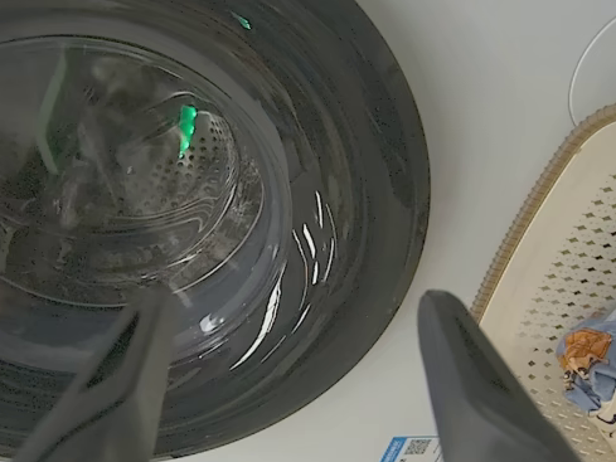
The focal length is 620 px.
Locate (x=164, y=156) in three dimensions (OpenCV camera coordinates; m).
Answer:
(-0.108, -0.056, 0.468)

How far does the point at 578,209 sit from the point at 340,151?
0.201m

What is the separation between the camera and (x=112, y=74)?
415mm

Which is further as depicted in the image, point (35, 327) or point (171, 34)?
point (35, 327)

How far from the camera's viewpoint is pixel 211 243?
516 millimetres

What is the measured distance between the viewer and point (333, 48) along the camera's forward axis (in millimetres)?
362

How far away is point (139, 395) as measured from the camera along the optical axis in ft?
0.280

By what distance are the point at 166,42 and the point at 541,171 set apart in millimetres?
306

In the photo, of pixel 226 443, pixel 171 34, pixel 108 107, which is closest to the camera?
pixel 171 34

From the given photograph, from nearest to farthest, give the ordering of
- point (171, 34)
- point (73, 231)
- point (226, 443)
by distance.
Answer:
point (171, 34)
point (73, 231)
point (226, 443)

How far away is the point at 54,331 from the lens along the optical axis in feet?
1.692

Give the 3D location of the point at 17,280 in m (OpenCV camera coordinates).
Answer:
(-0.233, 0.040, 0.492)

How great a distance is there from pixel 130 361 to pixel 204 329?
1.475ft

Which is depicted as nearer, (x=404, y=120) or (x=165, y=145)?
(x=404, y=120)

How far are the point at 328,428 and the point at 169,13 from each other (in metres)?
0.428

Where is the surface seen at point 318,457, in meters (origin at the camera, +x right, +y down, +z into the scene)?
(0.011, 0.231, 0.643)

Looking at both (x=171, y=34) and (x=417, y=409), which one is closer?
(x=171, y=34)

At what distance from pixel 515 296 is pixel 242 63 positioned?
0.996ft

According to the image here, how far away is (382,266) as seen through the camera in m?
0.471

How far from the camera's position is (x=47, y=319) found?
51.4 cm

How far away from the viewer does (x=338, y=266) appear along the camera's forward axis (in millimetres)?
466

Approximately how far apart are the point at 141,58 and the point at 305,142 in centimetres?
12.1

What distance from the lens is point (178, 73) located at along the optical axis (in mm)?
413
